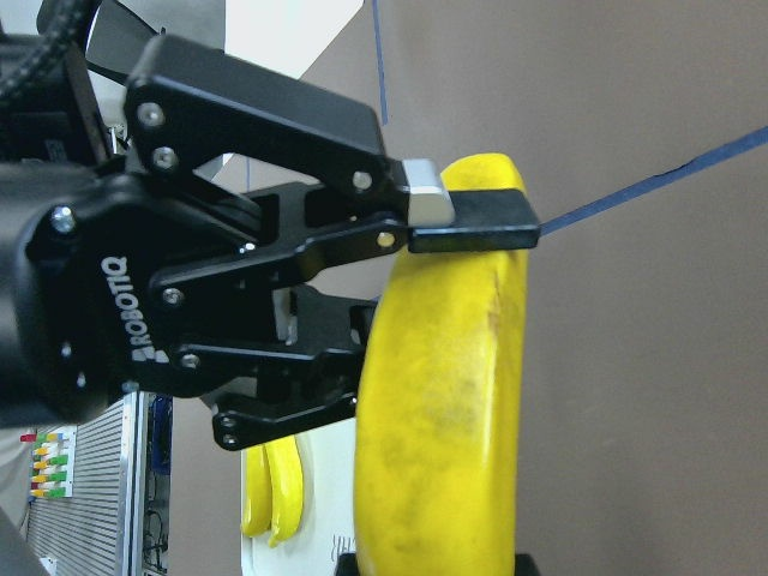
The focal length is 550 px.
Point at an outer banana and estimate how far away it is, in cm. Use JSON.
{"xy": [436, 467], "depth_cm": 11.8}
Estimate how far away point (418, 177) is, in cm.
14.0
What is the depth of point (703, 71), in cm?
36.0
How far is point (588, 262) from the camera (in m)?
0.413
